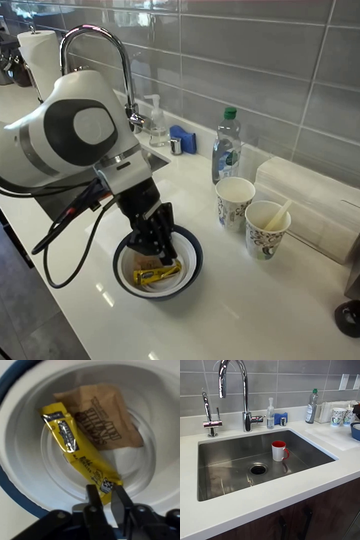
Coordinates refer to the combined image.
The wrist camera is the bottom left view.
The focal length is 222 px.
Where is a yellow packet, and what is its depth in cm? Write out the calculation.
Location: (79, 450)
Opposite edges: (67, 461), (91, 443)
Apparent size = sqrt((91 - 67)^2 + (461 - 443)^2) = 30 px
True size ≈ 2.2 cm
Depth = focal length * true size / apparent size = 222 * 2.2 / 30 = 16.3 cm
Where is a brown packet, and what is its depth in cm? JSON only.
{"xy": [105, 417], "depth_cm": 13.7}
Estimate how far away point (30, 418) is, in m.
0.160
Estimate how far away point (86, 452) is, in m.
0.160
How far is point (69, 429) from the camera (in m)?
0.146
